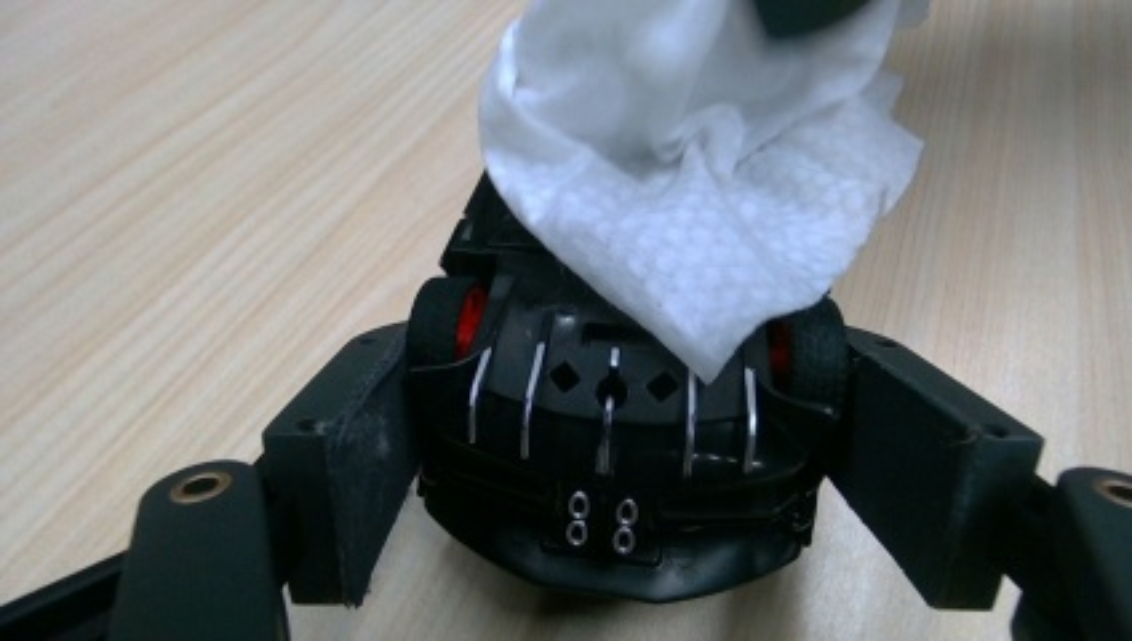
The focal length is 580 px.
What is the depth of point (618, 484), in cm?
7.4
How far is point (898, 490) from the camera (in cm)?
7.4
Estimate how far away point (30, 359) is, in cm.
14.2
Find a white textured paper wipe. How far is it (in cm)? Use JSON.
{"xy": [700, 156], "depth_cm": 9.1}
